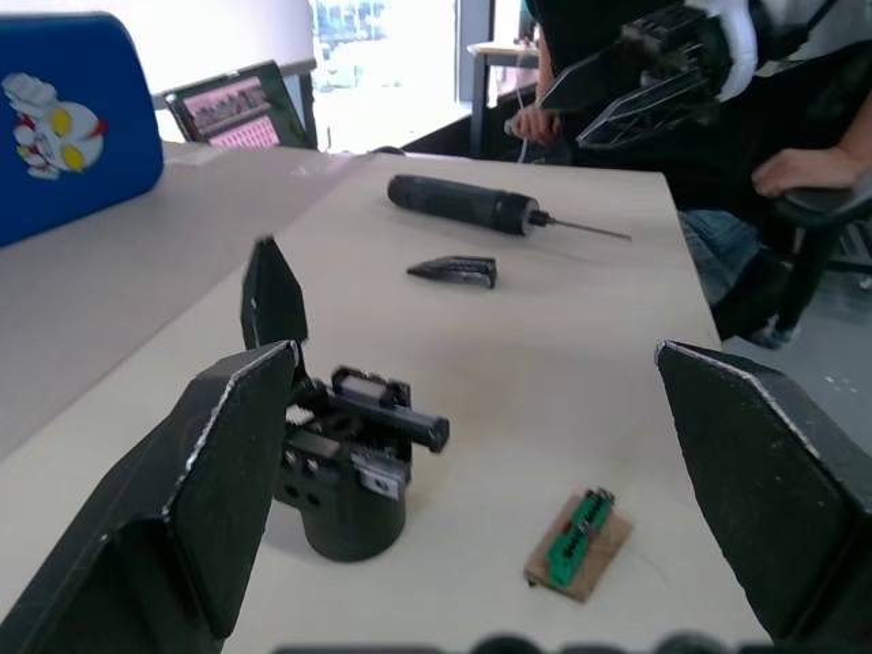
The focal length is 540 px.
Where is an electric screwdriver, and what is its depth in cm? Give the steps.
Position in the image: (504, 211)
Edge pixels: (504, 232), (513, 194)
Size in pixels = sqrt((513 - 504)^2 + (232 - 194)^2) = 39 px
True size ≈ 3.7 cm
Distance from the camera = focal length * true size / size in pixels = 540 * 3.7 / 39 = 51.2 cm
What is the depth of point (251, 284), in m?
0.188
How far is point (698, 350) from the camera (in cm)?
9.2
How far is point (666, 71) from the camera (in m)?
0.318
